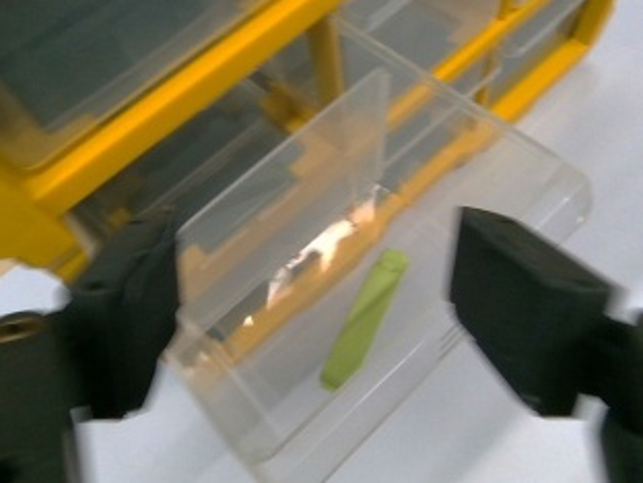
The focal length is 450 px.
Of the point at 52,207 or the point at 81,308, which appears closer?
the point at 81,308

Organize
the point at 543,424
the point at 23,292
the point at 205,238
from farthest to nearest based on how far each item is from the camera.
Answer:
the point at 23,292, the point at 543,424, the point at 205,238

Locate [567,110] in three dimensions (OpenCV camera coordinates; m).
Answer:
(0.198, -0.106, 0.376)

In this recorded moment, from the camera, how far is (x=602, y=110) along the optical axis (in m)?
0.37

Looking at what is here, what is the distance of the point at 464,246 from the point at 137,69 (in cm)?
10.3

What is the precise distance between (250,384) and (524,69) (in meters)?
0.31

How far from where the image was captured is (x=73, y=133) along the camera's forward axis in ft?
0.41

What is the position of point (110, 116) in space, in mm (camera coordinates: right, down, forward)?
(-64, -38, 129)

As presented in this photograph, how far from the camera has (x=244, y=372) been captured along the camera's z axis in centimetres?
31.0

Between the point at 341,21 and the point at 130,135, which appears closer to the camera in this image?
the point at 130,135

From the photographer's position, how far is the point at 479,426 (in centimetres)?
28.1

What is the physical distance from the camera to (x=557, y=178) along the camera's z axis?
133mm

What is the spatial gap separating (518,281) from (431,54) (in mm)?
191

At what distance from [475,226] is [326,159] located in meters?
0.09

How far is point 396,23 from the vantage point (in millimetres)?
198

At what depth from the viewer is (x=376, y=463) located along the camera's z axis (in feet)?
0.91

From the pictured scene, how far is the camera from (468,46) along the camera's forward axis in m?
0.26

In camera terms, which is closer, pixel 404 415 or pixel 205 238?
pixel 205 238

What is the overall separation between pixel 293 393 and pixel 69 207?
0.697ft

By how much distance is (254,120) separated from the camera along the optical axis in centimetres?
25.2

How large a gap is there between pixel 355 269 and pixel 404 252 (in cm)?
3.8

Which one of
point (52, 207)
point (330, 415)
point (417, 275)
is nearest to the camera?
point (330, 415)

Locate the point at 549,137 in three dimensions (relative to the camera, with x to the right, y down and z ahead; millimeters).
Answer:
(179, -82, 367)
